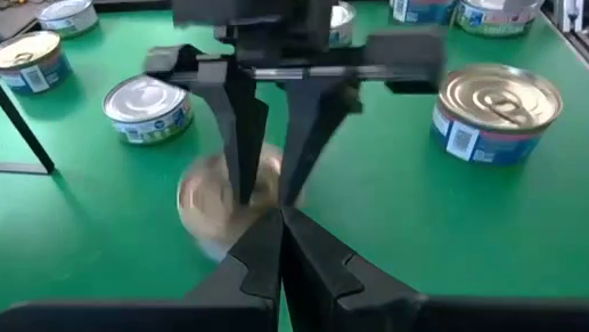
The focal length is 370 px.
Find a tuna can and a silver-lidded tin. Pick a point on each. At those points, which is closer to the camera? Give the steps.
Tuna can: pixel (499, 106), depth ≈ 28.3 cm
Silver-lidded tin: pixel (68, 16), depth ≈ 55.4 cm
Depths: 28.3 < 55.4
Closer: tuna can
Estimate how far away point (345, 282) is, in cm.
6.3
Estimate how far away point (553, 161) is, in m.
0.29
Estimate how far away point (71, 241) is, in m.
0.29
